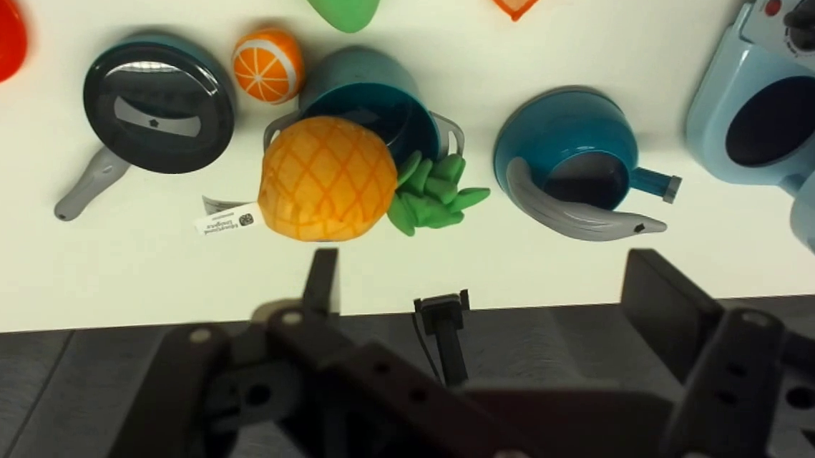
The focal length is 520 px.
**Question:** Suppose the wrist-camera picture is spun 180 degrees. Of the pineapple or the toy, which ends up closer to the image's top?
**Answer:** the pineapple

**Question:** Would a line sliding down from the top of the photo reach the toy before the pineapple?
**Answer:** yes

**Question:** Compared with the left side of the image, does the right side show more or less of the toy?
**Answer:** less

